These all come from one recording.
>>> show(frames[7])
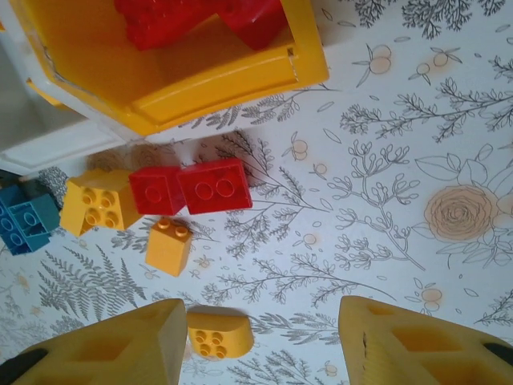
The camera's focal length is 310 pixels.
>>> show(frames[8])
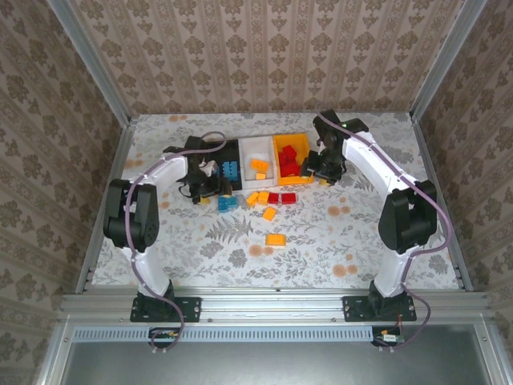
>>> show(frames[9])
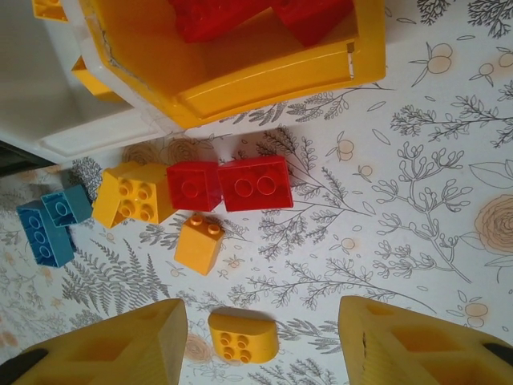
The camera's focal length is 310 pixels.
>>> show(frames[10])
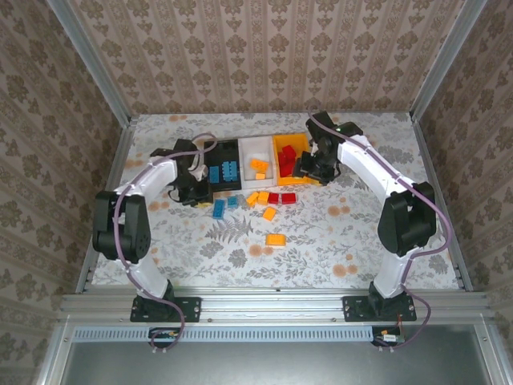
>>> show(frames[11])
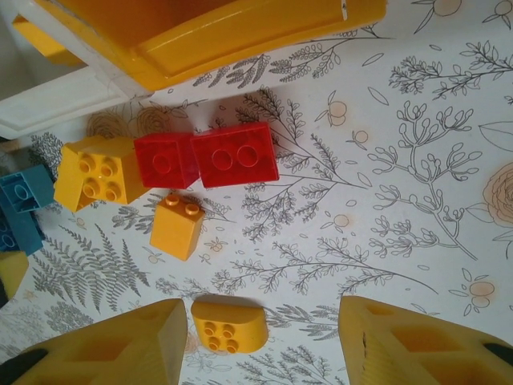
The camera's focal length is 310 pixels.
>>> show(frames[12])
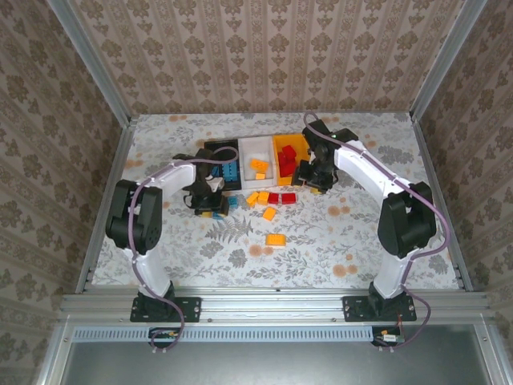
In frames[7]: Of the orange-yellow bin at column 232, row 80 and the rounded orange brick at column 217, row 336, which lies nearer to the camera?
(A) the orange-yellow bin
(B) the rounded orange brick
A
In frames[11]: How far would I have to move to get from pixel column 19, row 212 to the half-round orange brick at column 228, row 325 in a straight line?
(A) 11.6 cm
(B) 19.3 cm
B
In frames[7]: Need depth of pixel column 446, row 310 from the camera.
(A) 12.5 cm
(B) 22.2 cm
B
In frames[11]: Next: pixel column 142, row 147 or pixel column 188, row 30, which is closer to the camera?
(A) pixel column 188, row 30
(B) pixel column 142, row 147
A
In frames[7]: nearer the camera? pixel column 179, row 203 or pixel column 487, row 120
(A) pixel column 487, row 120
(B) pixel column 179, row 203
A
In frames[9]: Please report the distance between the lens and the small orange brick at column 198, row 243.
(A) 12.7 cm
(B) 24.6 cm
B
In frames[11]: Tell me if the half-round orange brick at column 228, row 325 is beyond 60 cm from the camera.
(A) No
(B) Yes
A
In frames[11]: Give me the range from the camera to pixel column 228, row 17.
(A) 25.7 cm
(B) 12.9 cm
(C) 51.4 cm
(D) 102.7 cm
B
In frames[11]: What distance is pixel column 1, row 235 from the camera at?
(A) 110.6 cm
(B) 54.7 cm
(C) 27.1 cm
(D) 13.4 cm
C
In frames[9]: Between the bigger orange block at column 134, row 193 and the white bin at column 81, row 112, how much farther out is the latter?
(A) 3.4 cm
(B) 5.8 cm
A
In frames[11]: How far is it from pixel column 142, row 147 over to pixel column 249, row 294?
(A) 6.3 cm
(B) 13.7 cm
B
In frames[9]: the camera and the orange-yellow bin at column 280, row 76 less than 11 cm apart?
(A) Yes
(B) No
B
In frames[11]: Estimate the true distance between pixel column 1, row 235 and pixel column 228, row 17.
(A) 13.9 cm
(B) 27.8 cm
B
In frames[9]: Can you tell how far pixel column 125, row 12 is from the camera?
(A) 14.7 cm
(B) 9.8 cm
A
